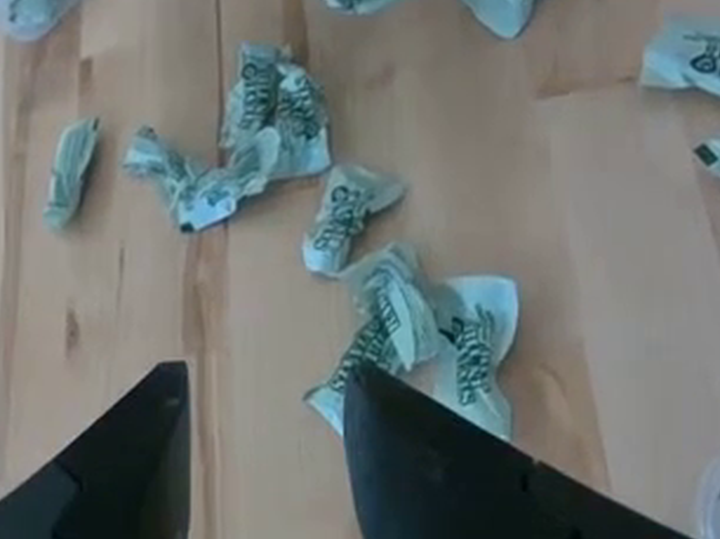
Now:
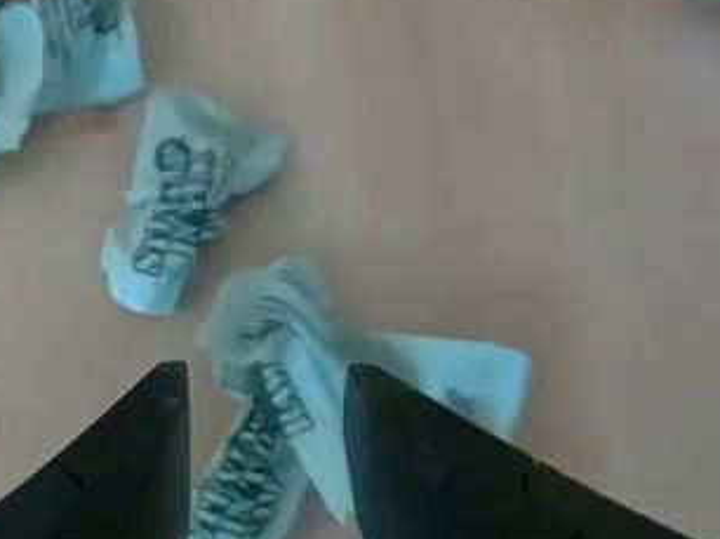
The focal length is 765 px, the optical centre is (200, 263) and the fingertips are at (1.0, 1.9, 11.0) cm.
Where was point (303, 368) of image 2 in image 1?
[396, 294]
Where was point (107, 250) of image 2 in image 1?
[304, 243]
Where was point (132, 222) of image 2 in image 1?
[318, 228]
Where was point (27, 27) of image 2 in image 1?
[272, 137]
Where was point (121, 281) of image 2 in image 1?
[308, 255]
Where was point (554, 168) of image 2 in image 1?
[556, 188]
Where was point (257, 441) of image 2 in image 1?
[374, 337]
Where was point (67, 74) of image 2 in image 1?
[292, 159]
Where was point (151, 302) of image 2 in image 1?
[322, 265]
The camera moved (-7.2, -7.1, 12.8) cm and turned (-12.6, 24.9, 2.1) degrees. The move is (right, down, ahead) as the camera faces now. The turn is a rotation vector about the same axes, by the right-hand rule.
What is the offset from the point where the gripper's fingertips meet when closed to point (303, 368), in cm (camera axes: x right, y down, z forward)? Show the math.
In image 1: (396, 294)
Lens distortion: small
With the camera's turn undone = (396, 294) rotated by (12.6, -24.9, -2.1) degrees = (55, 121)
Disparity in x = 55 − 303 = -248 px
Pixels from centre = 55 − 200 = -145 px
Depth = (focal length × move right − pixels from centre × move ahead) ÷ disparity = (765 × (-7.2) − (-145) × 12.8) ÷ (-248) = (-5508 − (-1856)) ÷ (-248) = -3652 ÷ (-248) = 14.7 cm
Right of the camera = (x − centre x) × depth ÷ focal length = (303 − 200) × 14.7 ÷ 765 = 2.0 cm
Down from the camera = (y − centre y) × depth ÷ focal length = (368 − 263) × 14.7 ÷ 765 = 2.0 cm
Offset = (right, down, depth) − fingertips = (2.0, 2.0, 14.7) − (1.0, 1.9, 11.0) = (1.0, 0.1, 3.7) cm
Between the fingers? no
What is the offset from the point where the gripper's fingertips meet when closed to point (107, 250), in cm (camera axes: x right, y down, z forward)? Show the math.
In image 1: (304, 243)
Lens distortion: small
With the camera's turn undone = (304, 243) rotated by (12.6, -24.9, -2.1) degrees = (-44, 66)
Disparity in y = 66 − 250 = -184 px
Pixels from centre = 66 − 263 = -197 px
Depth = (focal length × move down − pixels from centre × move ahead) ÷ disparity = (765 × (-7.1) − (-197) × 12.8) ÷ (-184) = (-5431.5 − (-2521.6)) ÷ (-184) = -2909.9 ÷ (-184) = 15.8 cm
Right of the camera = (x − centre x) × depth ÷ focal length = (107 − 200) × 15.8 ÷ 765 = -1.9 cm
Down from the camera = (y − centre y) × depth ÷ focal length = (250 − 263) × 15.8 ÷ 765 = -0.3 cm
Offset = (right, down, depth) − fingertips = (-1.9, -0.3, 15.8) − (1.0, 1.9, 11.0) = (-2.9, -2.2, 4.8) cm
Between the fingers? no
